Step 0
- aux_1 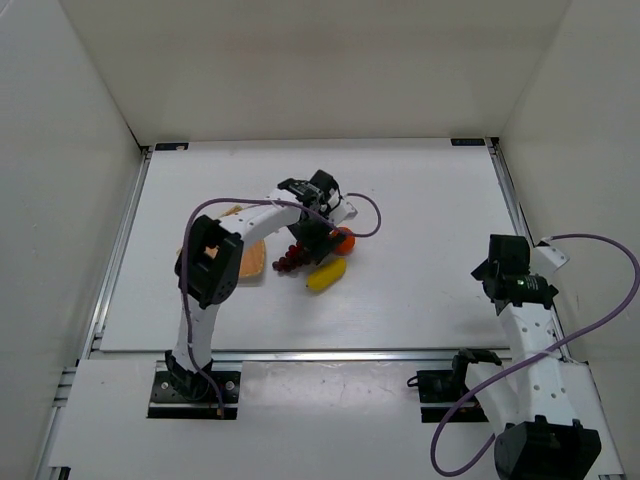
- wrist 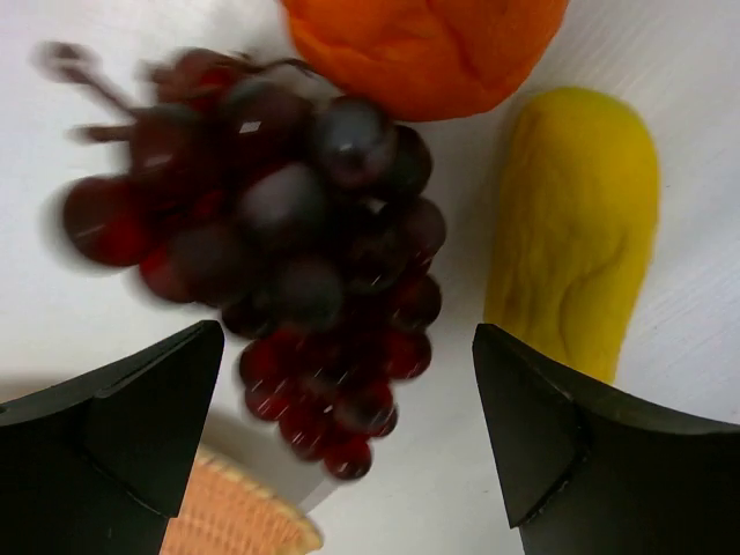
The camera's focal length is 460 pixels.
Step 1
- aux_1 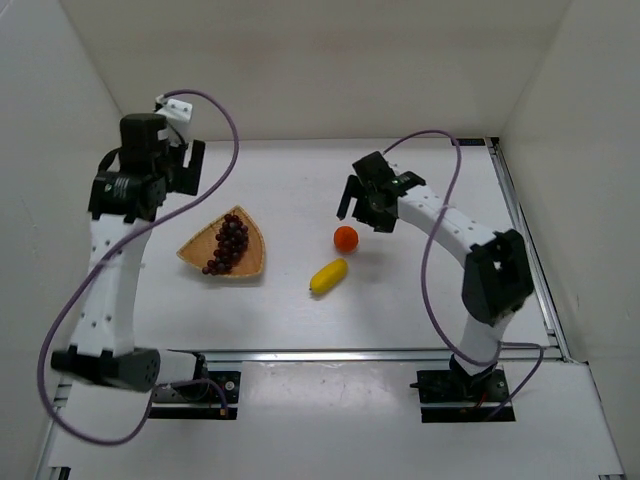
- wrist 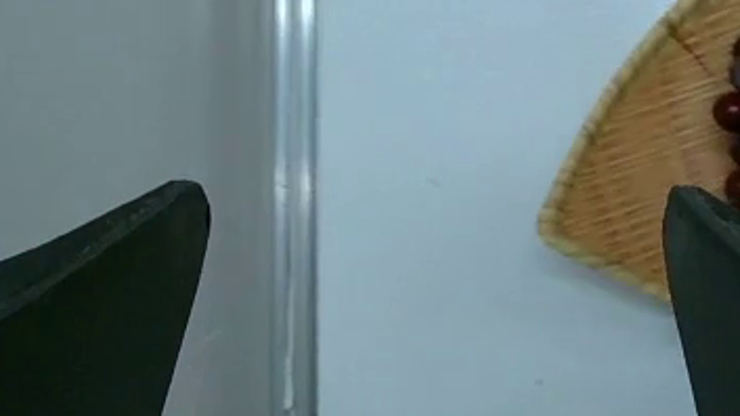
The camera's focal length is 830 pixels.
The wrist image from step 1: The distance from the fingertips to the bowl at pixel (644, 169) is thirty-two centimetres.
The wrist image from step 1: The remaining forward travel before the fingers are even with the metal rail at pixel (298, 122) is twenty-eight centimetres.
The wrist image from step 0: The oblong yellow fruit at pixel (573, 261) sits thirteen centimetres from the camera.
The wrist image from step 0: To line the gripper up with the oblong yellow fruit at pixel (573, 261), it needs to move seven centimetres right.
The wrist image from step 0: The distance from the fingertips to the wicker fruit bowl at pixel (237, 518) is thirteen centimetres.
